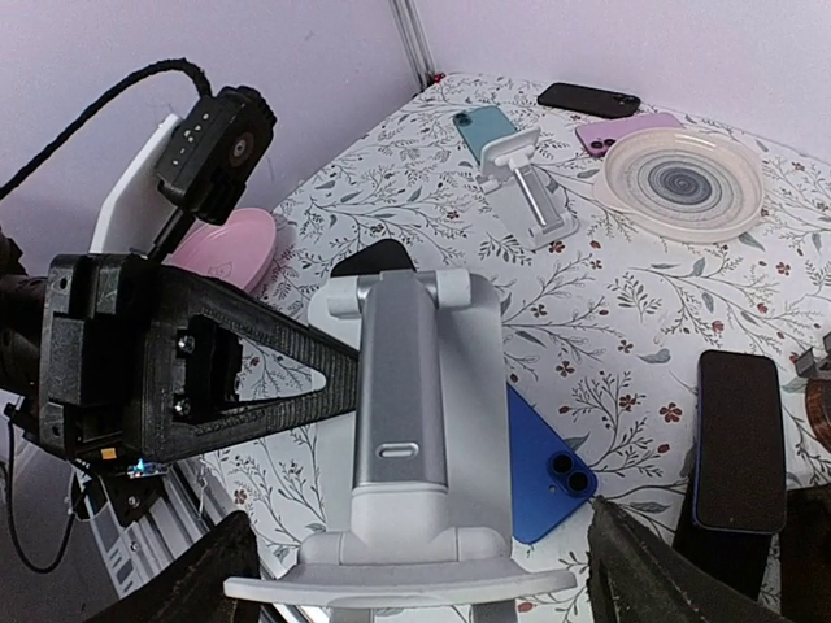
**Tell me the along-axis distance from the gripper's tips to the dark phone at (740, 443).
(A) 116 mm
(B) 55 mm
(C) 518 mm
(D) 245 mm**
A

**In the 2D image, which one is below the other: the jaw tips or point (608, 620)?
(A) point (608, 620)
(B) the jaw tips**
A

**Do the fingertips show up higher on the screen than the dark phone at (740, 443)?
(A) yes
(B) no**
B

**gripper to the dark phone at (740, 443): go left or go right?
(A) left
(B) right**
B

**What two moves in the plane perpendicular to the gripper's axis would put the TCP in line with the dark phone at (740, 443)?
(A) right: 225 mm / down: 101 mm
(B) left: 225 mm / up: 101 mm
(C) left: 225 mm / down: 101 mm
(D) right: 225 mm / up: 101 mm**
A

